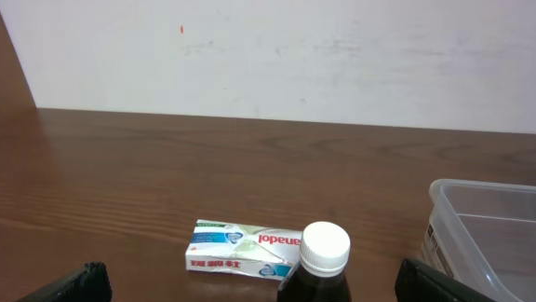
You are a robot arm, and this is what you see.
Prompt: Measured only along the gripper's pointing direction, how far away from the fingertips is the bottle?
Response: 0.067 metres

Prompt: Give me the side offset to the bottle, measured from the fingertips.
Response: 0.043 metres right

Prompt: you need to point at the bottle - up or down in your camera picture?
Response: Down

